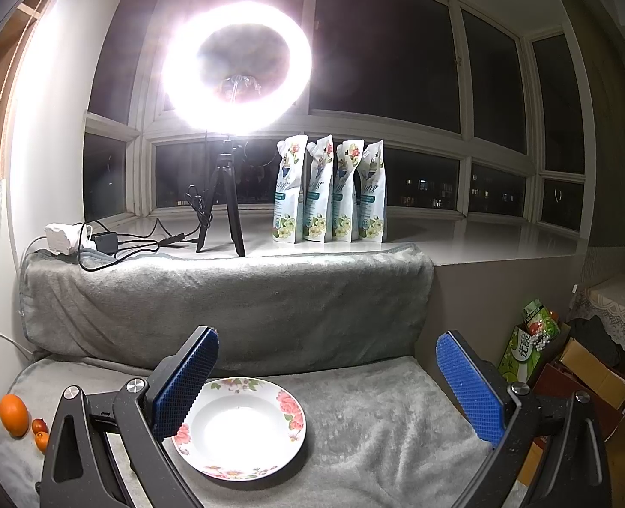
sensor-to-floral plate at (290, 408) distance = 0.32 m
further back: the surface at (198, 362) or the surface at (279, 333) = The surface at (279, 333)
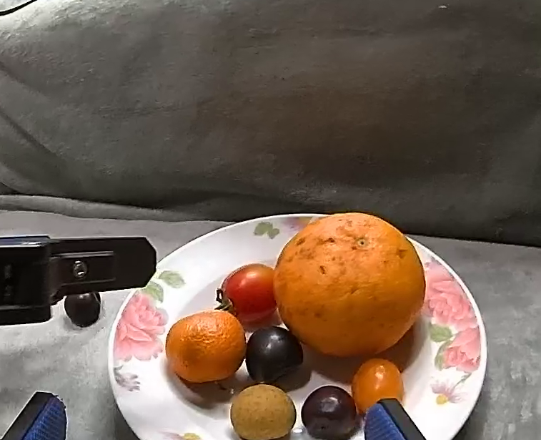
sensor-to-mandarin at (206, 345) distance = 0.19 m
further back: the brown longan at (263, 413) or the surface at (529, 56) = The surface at (529, 56)
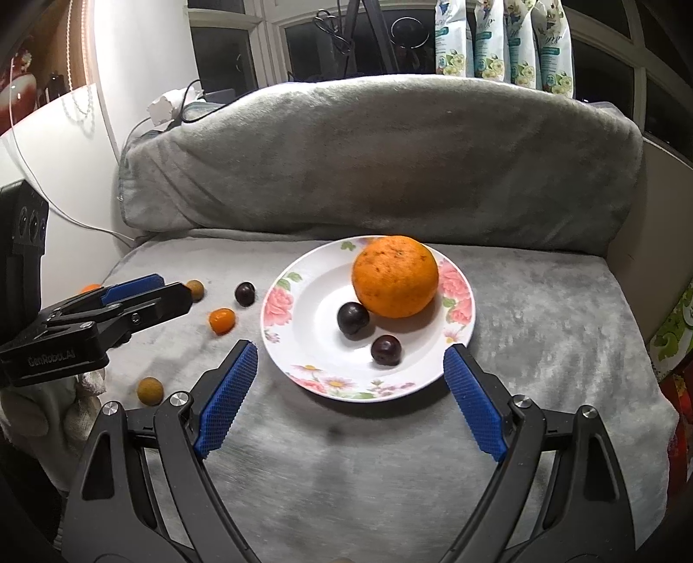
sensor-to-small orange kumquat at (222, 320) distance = 0.24 m
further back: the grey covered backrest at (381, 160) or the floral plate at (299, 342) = The grey covered backrest
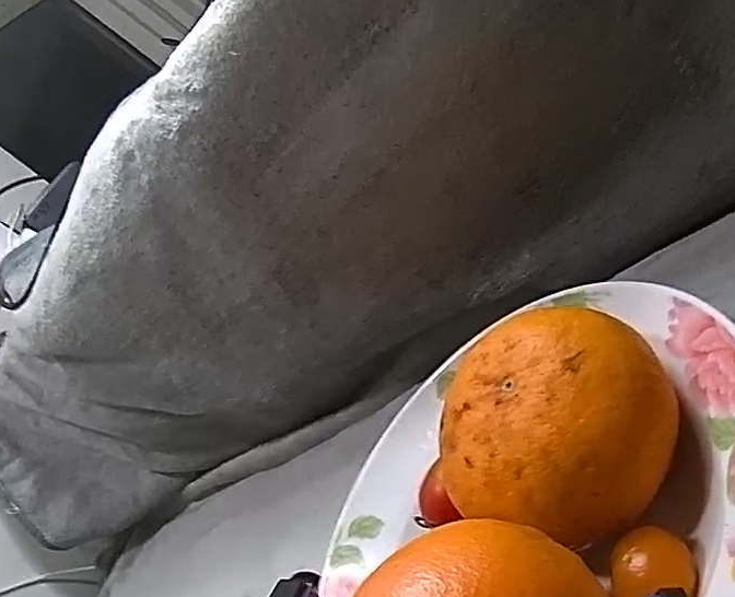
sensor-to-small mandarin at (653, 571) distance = 0.14 m
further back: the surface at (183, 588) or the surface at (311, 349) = The surface at (183, 588)
